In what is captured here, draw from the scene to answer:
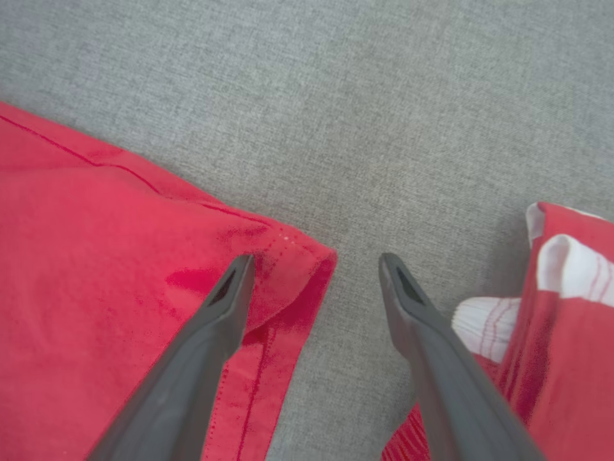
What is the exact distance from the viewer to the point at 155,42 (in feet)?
0.423

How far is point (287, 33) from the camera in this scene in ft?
0.425

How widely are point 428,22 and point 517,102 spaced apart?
52 mm

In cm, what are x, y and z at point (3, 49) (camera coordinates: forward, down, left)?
(12.9, -7.5, 12.5)

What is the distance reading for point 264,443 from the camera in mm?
124

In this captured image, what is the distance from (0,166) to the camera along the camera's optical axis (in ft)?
0.412

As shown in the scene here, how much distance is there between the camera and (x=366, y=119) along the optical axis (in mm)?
128

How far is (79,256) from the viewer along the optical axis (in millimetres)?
124

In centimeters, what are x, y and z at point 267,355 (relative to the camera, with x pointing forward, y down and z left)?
(12.4, 4.9, 1.5)

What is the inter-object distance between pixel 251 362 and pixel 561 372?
103 millimetres

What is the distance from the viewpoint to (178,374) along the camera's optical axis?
6.4 cm

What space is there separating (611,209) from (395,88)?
0.110 m

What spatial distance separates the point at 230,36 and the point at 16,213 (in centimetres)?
10.8

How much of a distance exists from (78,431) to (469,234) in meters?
0.175

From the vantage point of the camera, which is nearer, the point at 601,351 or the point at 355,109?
the point at 601,351

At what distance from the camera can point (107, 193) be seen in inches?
4.80

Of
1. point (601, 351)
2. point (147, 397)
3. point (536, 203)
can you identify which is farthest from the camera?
point (536, 203)

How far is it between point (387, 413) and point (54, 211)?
0.153 m

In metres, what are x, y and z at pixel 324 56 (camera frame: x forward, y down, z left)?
(0.129, -0.072, -0.007)

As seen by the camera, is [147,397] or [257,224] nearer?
[147,397]

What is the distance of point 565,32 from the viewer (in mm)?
133

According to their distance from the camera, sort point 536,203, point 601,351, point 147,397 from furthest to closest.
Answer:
point 536,203 > point 601,351 > point 147,397
